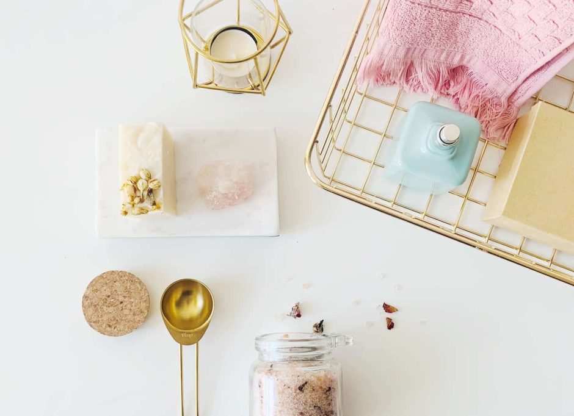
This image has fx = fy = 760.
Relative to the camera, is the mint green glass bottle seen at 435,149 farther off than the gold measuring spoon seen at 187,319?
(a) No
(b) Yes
a
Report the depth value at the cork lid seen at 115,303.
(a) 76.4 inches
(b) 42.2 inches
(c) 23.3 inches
c
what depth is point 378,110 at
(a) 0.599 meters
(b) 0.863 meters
a
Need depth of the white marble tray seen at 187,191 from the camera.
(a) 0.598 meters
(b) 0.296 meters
a
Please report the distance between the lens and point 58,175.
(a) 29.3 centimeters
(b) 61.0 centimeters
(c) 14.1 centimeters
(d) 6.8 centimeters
b
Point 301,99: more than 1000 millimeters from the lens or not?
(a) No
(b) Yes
a
